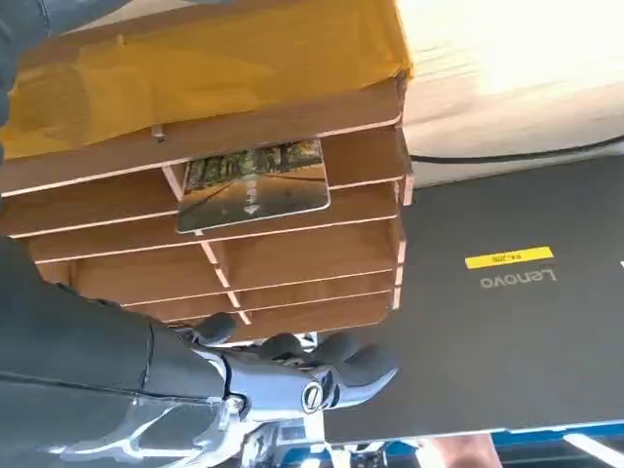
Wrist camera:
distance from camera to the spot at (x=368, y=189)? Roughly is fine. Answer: 22 cm
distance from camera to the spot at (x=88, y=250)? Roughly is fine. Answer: 21 cm
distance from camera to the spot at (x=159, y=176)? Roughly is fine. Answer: 20 cm
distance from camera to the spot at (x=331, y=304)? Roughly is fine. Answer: 29 cm
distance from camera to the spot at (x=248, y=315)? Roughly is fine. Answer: 28 cm
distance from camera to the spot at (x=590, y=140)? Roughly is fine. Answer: 39 cm
